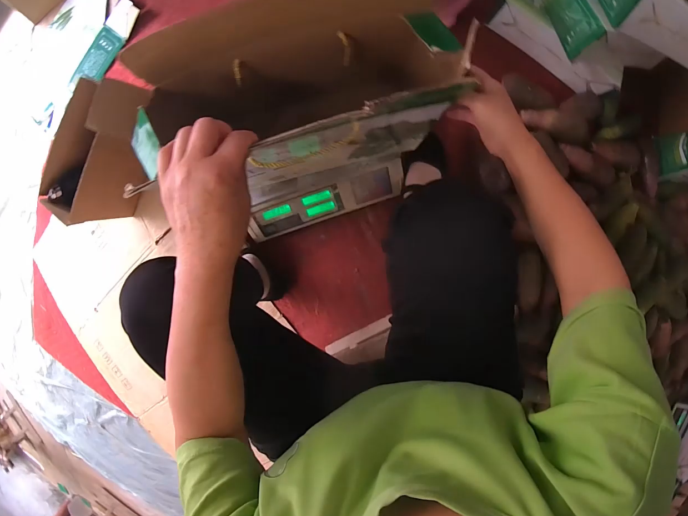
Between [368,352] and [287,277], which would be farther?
[287,277]

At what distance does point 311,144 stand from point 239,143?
17.4cm

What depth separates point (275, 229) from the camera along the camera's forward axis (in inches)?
27.15

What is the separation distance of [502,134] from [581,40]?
16.58 inches

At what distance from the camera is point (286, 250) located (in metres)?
0.724

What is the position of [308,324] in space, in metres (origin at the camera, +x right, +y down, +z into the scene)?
(-0.082, 0.149, 0.750)

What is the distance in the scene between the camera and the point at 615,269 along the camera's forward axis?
0.255 meters

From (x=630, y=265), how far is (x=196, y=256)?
80.1 centimetres

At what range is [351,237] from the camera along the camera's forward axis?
0.717 meters

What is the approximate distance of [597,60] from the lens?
48.9 centimetres

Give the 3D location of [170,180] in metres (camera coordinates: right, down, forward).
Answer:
(-0.138, -0.057, 0.238)

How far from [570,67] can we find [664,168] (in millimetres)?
384

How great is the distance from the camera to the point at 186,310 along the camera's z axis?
0.264 meters

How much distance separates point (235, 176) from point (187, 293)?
10.4 centimetres

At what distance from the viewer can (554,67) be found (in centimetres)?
61.2

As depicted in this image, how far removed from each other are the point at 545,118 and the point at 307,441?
75.1 centimetres

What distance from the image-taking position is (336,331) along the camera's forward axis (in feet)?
2.486

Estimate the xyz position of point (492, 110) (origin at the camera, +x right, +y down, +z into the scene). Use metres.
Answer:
(0.164, -0.165, 0.331)

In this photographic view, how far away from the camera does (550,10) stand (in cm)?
46.4
